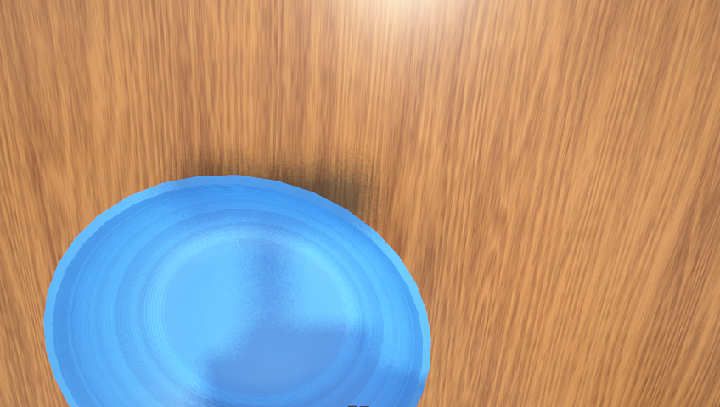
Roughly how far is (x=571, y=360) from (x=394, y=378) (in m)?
0.088

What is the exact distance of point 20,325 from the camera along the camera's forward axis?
0.178 meters

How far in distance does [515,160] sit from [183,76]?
0.422 ft

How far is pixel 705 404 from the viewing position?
0.663 ft

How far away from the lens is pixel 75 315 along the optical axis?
154 mm

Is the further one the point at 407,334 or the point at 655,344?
the point at 655,344

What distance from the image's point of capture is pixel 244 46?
0.145 m

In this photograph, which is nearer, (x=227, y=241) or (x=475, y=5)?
(x=475, y=5)

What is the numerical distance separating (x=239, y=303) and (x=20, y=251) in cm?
9.1

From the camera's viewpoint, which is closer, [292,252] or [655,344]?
[292,252]

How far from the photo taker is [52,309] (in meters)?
0.146

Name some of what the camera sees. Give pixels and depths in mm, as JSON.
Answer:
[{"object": "bowl", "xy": [234, 303], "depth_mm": 173}]

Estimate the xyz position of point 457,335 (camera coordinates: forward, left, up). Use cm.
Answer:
(18.6, -4.4, -6.0)

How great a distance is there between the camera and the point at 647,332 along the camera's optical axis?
18.8 cm

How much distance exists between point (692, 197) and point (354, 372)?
15.9 cm

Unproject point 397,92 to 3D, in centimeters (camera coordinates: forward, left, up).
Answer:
(15.2, -1.4, 4.1)

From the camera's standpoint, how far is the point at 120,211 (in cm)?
13.5

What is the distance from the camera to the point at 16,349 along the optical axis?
0.182m
